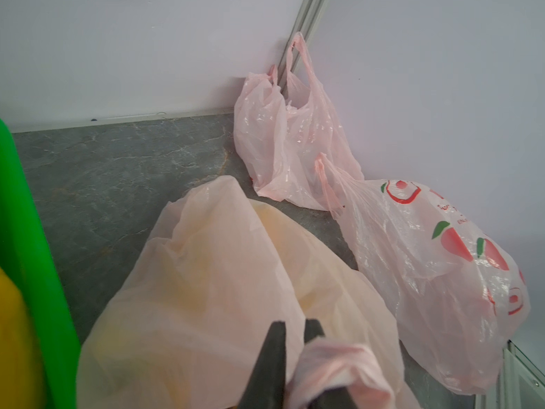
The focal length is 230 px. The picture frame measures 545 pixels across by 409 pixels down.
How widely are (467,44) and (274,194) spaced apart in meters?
0.430

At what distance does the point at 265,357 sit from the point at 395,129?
56.1 cm

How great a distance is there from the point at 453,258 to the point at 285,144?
312mm

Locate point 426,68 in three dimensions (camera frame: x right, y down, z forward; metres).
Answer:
(0.308, -0.255, 0.444)

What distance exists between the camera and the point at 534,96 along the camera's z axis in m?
0.360

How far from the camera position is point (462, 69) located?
1.341ft

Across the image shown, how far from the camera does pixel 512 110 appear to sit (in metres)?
0.382

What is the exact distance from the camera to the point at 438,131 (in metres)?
0.461

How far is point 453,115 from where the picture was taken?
1.435 ft

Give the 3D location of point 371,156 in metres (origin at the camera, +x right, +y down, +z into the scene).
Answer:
(0.248, -0.111, 0.567)

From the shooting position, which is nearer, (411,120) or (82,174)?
(82,174)

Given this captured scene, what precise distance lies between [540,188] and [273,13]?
2.006ft

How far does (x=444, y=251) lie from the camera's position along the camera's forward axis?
33.4 centimetres

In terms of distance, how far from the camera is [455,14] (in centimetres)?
39.3

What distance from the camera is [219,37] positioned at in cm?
46.4

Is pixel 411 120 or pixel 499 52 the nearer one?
pixel 499 52

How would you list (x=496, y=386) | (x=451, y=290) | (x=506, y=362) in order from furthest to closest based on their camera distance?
(x=506, y=362), (x=496, y=386), (x=451, y=290)

